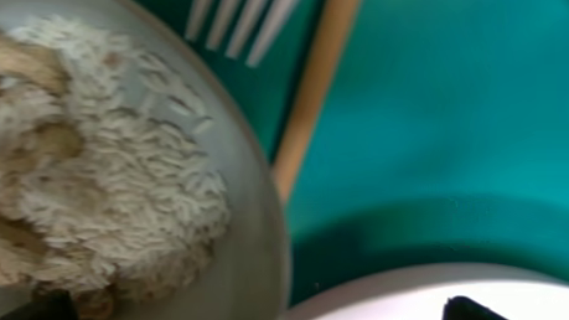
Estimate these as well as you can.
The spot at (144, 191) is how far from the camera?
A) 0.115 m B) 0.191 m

A

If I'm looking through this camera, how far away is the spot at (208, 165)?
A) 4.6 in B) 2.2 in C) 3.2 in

A

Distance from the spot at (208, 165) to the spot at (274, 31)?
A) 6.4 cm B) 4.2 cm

B

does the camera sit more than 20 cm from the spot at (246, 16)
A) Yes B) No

B

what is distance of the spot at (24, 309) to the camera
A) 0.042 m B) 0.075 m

B

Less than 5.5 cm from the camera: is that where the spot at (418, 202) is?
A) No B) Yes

A

